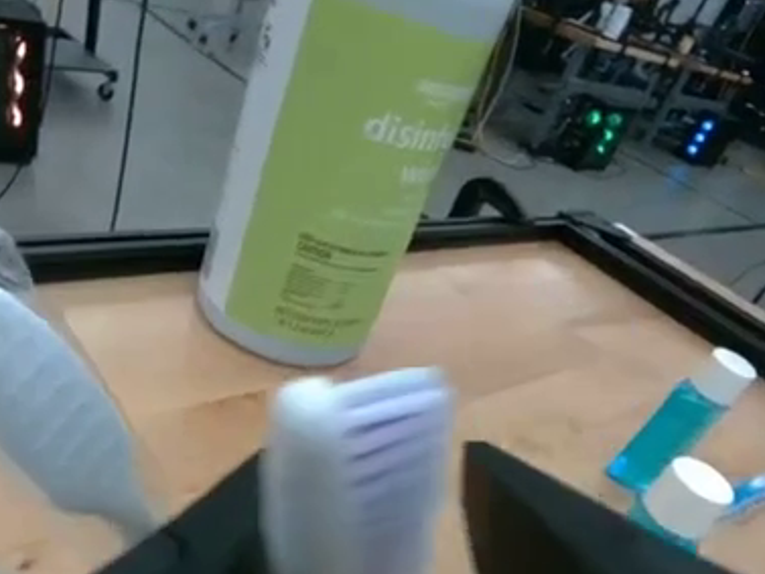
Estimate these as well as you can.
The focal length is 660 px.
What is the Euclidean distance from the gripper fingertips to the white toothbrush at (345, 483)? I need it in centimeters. 3.8 cm
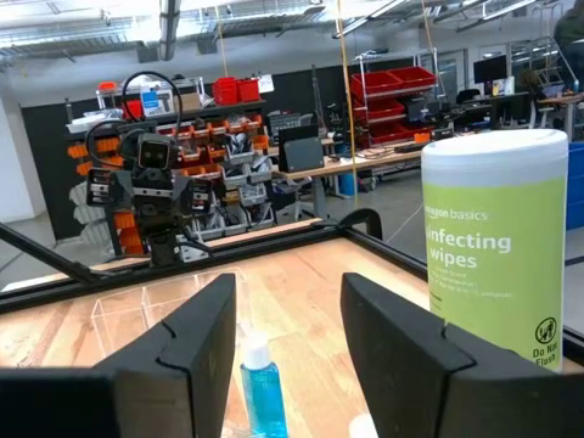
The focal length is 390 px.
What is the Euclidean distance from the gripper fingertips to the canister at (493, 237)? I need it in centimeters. 26.0 cm
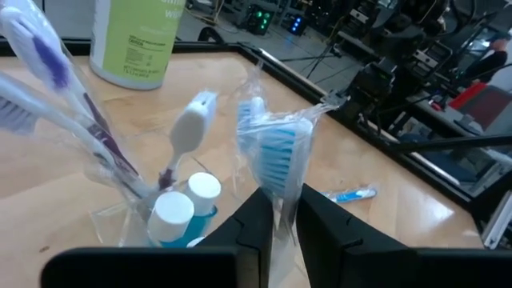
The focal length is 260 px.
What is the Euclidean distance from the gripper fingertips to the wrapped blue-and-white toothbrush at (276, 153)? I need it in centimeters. 2.6 cm
